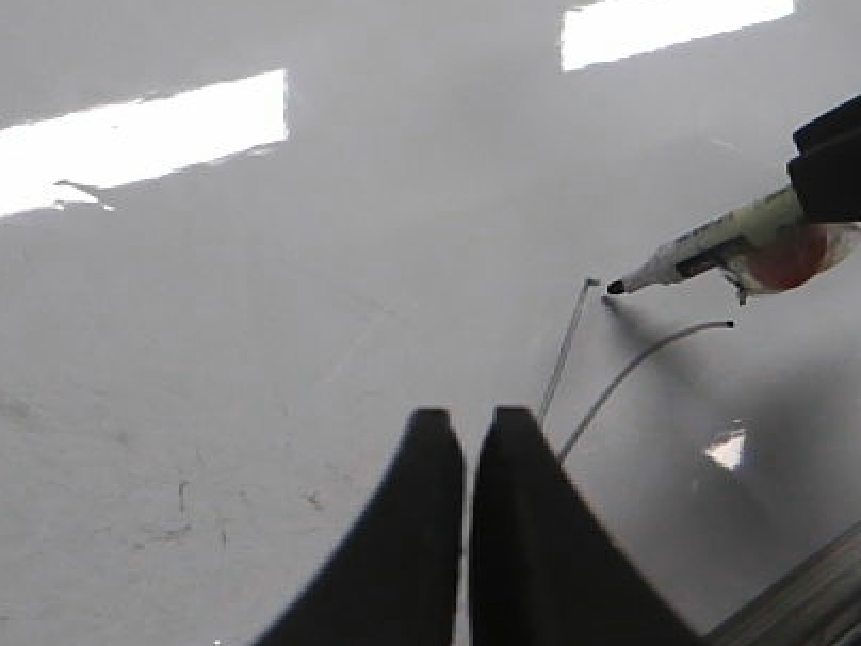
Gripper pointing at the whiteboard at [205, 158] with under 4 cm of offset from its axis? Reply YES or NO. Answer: NO
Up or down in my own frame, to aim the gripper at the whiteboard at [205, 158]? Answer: To aim directly at the whiteboard at [205, 158], the end effector must shift, in its own frame, down.
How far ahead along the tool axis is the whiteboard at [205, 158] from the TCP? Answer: The approach-axis offset between the TCP and the whiteboard at [205, 158] is 8.5 in.
